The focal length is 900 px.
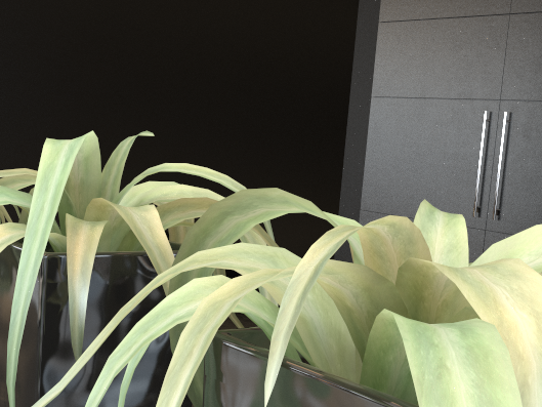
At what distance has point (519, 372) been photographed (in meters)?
0.31

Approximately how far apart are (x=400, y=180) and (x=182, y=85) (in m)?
4.13

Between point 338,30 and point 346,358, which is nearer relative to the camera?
point 346,358

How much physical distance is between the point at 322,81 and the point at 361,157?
4754 mm

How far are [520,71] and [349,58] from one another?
18.4ft

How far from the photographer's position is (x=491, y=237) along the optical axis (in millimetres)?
3748

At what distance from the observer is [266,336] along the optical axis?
445mm

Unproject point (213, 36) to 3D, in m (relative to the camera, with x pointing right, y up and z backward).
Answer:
(-0.51, 1.48, -8.07)

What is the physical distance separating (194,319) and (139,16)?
7443 mm

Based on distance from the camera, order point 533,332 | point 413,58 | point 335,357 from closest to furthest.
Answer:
point 533,332, point 335,357, point 413,58

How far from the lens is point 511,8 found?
370cm

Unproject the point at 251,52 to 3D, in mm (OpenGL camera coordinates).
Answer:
(-184, 1384, -8368)

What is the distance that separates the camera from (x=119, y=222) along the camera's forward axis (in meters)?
0.70

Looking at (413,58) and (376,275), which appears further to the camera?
(413,58)

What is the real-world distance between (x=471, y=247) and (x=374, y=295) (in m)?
3.51

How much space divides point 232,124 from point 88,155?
7.66 meters

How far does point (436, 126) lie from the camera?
3.97m

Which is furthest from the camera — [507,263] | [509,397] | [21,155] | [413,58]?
[21,155]

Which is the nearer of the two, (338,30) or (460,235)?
(460,235)

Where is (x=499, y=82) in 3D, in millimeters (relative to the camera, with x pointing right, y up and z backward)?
(915, 485, -3736)

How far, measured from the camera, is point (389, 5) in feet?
13.7

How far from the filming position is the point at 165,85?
7791mm

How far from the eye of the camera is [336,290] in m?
0.41
